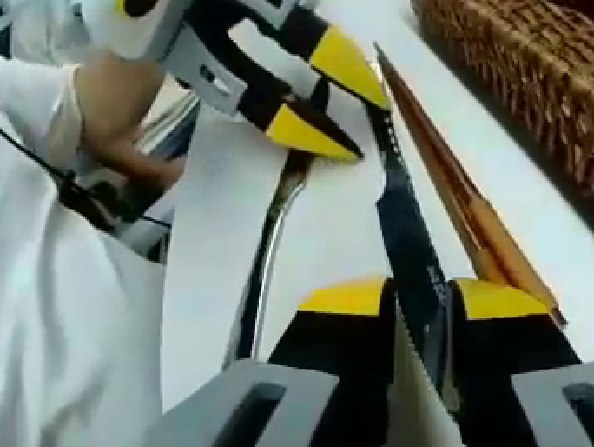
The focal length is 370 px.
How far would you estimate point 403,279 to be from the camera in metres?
0.136

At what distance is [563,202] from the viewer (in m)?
0.109

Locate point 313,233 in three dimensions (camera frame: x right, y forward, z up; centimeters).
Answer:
(0.8, 17.5, -0.5)

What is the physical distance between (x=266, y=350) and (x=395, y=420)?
6.0 cm

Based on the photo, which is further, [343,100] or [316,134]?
[343,100]

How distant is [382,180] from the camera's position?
16.8cm

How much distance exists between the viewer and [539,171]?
12.0cm

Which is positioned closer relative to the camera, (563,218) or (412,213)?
(563,218)

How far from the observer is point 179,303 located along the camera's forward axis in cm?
20.1

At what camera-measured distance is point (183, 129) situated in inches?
34.97

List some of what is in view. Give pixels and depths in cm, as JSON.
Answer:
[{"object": "brown-handled utensil", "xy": [468, 202], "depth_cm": 13.5}]

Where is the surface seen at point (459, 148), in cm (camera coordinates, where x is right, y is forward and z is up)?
(7.3, 15.2, 3.3)

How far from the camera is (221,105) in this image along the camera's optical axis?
0.622 feet

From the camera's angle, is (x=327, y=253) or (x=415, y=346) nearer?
(x=415, y=346)

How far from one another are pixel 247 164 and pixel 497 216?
0.163 meters

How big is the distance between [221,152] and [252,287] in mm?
130

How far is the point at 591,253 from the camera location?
3.72 inches

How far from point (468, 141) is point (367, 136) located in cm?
5.8
